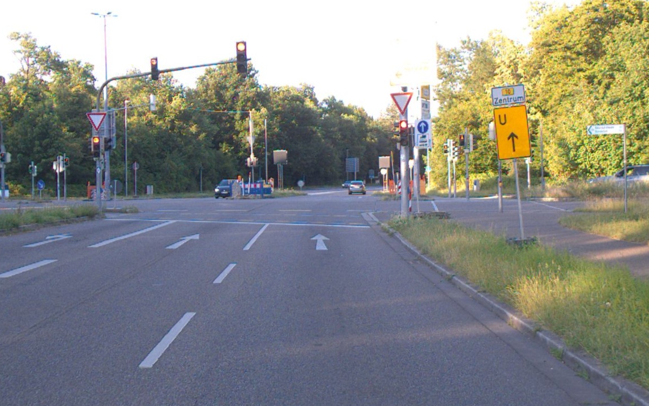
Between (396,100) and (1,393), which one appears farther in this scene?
(396,100)

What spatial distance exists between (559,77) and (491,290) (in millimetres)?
69302

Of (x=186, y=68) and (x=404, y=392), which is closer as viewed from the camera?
(x=404, y=392)

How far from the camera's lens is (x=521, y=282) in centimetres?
1060

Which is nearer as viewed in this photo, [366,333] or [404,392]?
[404,392]

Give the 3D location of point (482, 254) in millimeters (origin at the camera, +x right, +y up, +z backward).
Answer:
(2465, -769, -14338)

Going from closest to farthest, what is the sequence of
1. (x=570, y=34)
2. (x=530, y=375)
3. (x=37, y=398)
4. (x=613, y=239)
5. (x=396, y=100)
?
(x=37, y=398) → (x=530, y=375) → (x=613, y=239) → (x=396, y=100) → (x=570, y=34)

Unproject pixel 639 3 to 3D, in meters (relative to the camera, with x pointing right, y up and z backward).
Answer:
(26.15, 15.77, -75.73)

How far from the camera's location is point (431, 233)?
20213 mm

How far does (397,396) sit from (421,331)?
2.66m

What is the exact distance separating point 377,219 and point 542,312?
21.5 meters

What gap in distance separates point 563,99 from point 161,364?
236ft

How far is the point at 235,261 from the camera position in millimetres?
16565

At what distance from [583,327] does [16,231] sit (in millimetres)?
19294

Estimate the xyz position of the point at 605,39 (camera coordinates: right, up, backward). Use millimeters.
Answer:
(22498, 12461, -73025)

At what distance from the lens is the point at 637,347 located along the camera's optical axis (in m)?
7.42

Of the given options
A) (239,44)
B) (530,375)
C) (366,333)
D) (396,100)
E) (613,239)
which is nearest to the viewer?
(530,375)

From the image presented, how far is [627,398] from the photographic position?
6446mm

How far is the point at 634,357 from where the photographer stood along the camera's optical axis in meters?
7.00

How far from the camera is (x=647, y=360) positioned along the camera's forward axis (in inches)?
264

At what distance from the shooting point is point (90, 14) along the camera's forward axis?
73.4m

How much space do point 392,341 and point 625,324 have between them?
6.89 ft

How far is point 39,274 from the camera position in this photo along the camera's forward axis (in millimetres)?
14188
